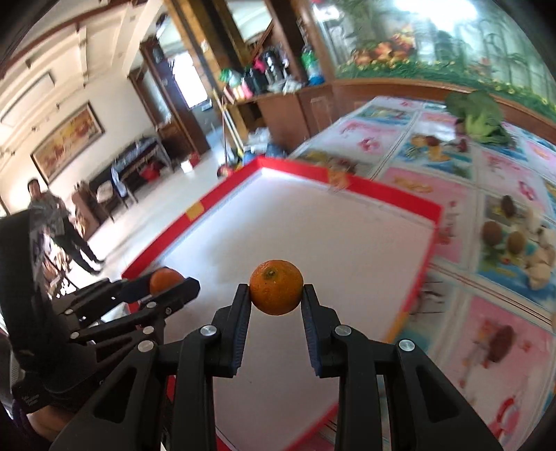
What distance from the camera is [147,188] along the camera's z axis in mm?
3256

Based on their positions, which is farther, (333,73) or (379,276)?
(333,73)

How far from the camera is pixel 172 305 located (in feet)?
0.44

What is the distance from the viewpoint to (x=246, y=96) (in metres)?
1.49

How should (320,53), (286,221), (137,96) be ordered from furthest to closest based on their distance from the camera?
(137,96)
(320,53)
(286,221)

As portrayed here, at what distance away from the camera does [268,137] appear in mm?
1716

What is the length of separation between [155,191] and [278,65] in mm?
2569

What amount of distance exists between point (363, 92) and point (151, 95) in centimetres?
421.9

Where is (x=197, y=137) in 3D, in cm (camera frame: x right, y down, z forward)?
(-130.7, -163.1, 315.7)

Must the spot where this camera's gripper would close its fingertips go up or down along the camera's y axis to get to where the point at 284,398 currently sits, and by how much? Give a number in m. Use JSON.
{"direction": "down", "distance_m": 0.070}

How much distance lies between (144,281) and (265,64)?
1.84m

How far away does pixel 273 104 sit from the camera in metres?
1.35

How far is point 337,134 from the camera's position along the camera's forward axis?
34.9 cm

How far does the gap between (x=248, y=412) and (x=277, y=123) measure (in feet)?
5.57

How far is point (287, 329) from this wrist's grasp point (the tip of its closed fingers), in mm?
36

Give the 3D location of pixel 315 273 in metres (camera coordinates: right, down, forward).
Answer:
(0.033, 0.032, 0.171)

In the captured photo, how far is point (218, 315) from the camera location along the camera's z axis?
0.09 meters

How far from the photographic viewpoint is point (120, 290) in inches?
5.41

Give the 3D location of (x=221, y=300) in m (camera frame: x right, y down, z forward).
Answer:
(-0.048, 0.058, 0.179)

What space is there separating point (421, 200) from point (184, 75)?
17.092 ft

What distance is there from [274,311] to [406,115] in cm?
49.5

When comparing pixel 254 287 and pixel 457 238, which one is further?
pixel 457 238

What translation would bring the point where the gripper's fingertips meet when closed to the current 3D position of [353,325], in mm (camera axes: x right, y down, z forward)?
(53, 26, 3)

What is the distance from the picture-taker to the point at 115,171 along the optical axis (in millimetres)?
2587

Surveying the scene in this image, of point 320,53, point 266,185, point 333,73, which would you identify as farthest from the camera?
point 333,73

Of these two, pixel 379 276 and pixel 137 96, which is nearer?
pixel 379 276

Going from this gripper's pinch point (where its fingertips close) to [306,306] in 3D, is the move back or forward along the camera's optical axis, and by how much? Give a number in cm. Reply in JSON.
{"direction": "back", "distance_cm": 2.9}
